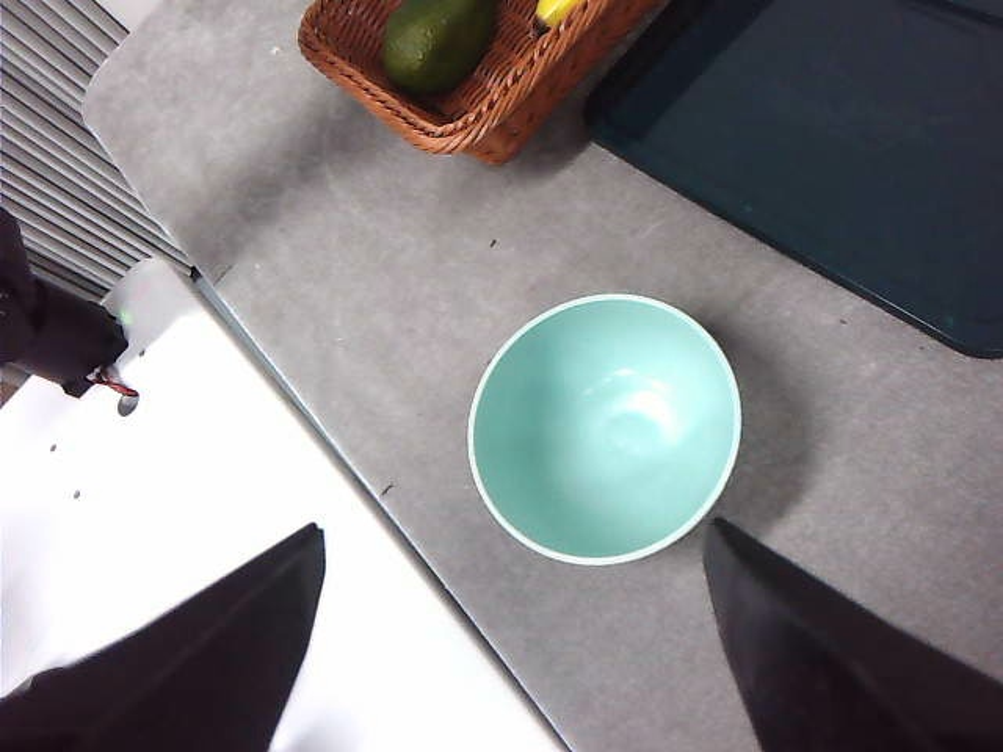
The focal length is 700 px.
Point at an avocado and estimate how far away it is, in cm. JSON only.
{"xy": [436, 38], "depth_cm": 44.7}
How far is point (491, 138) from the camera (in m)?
0.403
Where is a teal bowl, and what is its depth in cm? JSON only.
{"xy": [607, 428], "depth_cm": 35.7}
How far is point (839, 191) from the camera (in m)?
0.354
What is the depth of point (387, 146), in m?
0.493
